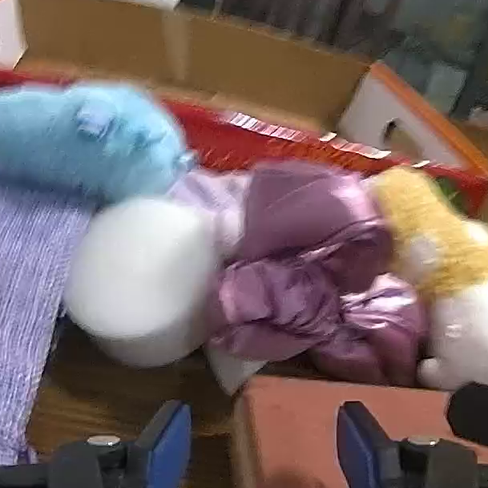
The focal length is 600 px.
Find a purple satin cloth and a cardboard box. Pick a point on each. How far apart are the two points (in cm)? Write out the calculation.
Purple satin cloth: pixel (307, 280), depth ≈ 19.8 cm
Cardboard box: pixel (249, 93), depth ≈ 51.2 cm
Gap in the image plane ≈ 16.1 cm
Depth gap = 51.2 - 19.8 = 31.4 cm
Straight-line distance = sqrt(gap in the image plane^2 + depth gap^2) = sqrt(16.1^2 + 31.4^2) = 35.3 cm
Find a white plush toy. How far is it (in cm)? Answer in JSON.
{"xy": [458, 266], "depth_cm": 27.7}
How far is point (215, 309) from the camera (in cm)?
20.0
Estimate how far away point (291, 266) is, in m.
0.200
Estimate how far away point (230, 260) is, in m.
0.222
